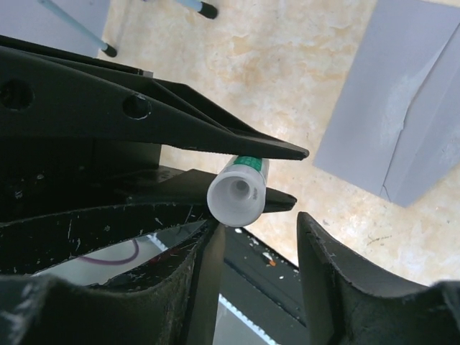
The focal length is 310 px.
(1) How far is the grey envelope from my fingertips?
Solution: 27.8 cm.
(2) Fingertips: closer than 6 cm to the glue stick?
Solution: Yes.
